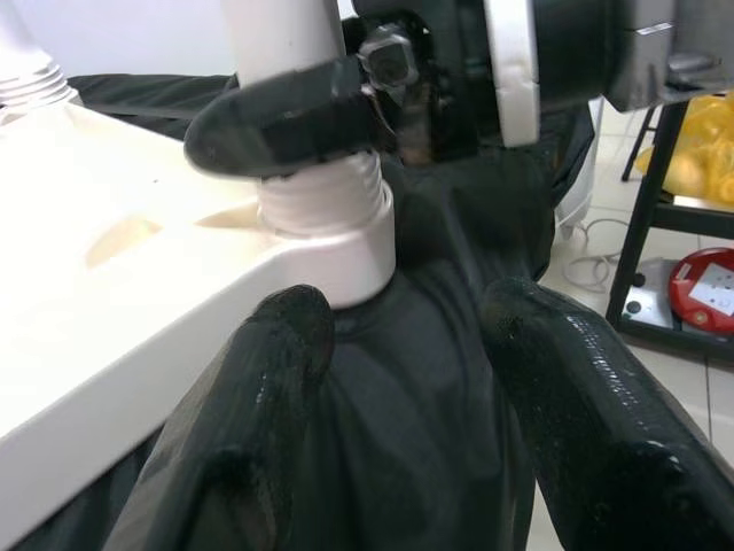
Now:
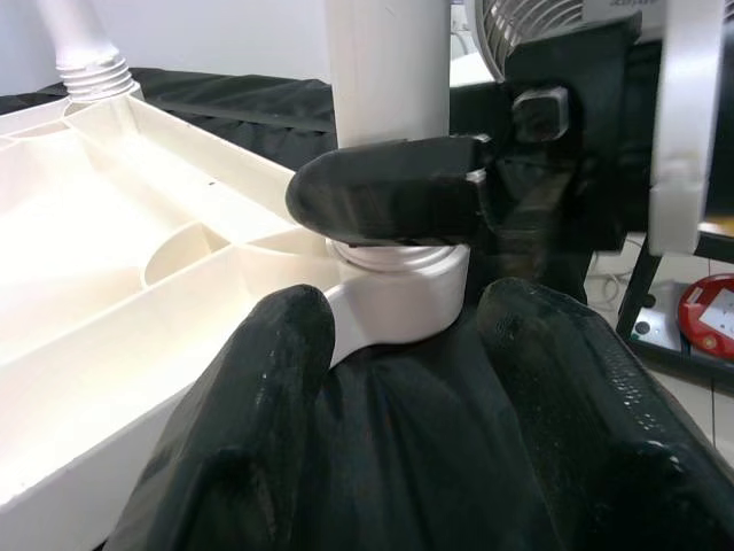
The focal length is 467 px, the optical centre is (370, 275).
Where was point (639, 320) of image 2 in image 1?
[629, 300]
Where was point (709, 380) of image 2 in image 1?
[702, 356]
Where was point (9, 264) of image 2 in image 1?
out of view
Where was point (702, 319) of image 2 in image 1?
[692, 295]
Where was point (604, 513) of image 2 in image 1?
on the gripper
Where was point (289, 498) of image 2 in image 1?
on the gripper
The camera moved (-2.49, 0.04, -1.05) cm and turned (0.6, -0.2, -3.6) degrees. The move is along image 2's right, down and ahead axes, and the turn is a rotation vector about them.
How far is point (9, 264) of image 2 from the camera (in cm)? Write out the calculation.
Same point in image 1: out of view, so can't triangulate
Depth by eye: about 23.6 cm
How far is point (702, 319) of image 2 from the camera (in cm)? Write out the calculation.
Same point in image 1: (692, 295)
Lens distortion: small
With the camera's turn undone = (692, 295) rotated by (-0.6, 0.2, 3.6) degrees = (693, 320)
Disparity in x = 693 - 702 = -9 px, too small to triangulate
Depth by eye: about 82.4 cm
